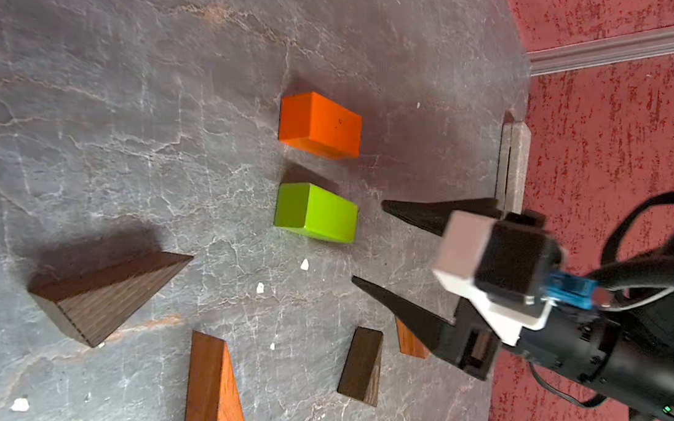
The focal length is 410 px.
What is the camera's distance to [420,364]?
504 millimetres

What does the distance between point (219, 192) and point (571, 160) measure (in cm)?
79.1

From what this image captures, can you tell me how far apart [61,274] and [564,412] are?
2.736 ft

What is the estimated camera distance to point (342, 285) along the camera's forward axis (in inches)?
14.40

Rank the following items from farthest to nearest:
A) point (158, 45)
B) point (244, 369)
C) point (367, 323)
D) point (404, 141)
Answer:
point (404, 141) > point (367, 323) > point (244, 369) > point (158, 45)

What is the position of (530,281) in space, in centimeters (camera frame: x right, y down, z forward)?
(7.8, 2.8, 16.6)

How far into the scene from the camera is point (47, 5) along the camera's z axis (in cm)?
18.4

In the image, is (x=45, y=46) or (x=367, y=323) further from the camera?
(x=367, y=323)

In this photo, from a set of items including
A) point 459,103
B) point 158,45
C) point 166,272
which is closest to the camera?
point 166,272

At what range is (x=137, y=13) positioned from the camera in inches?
8.51

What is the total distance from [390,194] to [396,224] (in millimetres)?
33

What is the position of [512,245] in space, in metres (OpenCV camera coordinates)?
(0.074, 0.014, 0.174)

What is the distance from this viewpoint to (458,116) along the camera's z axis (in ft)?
1.876

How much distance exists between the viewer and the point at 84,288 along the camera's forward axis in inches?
6.80

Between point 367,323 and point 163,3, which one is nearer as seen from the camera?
point 163,3

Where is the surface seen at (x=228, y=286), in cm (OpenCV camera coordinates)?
(-7.0, 4.6, 26.3)

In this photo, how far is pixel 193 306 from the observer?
0.242 meters

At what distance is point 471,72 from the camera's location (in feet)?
1.972

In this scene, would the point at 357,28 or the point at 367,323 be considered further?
the point at 367,323

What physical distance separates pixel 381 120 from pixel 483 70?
12.21 inches

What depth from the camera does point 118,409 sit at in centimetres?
20.5

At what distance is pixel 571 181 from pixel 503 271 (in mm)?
763

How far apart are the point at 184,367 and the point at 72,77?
6.01 inches
